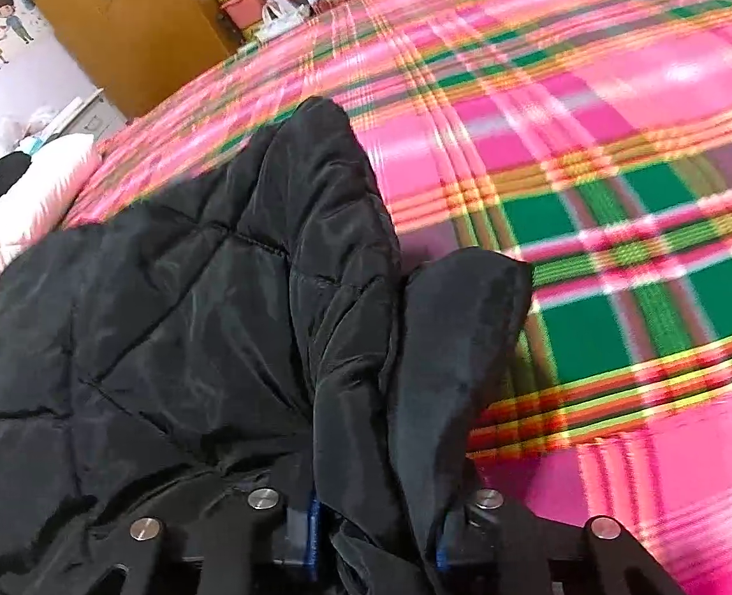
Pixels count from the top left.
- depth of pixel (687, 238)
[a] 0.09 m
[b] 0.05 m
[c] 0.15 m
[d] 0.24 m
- c
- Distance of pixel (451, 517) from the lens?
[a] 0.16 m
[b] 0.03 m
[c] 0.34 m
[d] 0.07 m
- d
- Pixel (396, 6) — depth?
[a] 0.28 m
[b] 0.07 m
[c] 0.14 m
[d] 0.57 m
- d
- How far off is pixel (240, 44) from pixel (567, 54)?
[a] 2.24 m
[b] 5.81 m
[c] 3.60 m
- a
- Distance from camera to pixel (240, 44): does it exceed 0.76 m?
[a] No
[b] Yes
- b
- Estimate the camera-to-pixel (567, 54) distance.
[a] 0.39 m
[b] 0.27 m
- b
